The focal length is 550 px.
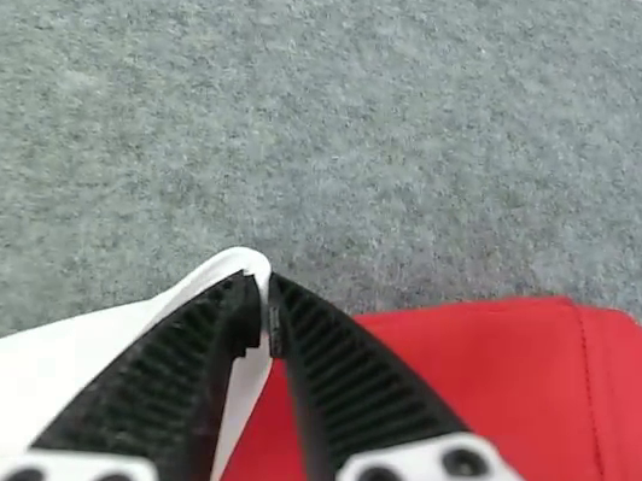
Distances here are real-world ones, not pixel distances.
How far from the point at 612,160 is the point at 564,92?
0.04 metres

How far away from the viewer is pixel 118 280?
17.3 centimetres

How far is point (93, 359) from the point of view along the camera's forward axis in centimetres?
14.8

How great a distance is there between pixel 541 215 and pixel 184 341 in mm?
174

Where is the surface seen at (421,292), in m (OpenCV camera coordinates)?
(0.037, 0.019, 0.204)

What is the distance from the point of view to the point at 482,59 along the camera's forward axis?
9.82 inches

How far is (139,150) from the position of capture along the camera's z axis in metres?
0.19

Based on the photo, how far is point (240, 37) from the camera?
8.53 inches

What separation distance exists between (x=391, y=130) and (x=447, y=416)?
14.9 cm

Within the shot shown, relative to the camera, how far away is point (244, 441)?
15.4cm

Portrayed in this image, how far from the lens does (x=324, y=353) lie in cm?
11.0

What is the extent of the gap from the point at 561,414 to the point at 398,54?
15.3 centimetres

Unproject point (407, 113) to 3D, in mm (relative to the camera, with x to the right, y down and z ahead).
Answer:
(36, -53, 227)

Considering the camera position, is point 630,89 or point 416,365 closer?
point 416,365

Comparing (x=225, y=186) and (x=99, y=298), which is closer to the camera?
(x=99, y=298)

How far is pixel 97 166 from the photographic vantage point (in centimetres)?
18.3

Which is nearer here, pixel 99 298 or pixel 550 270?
pixel 99 298
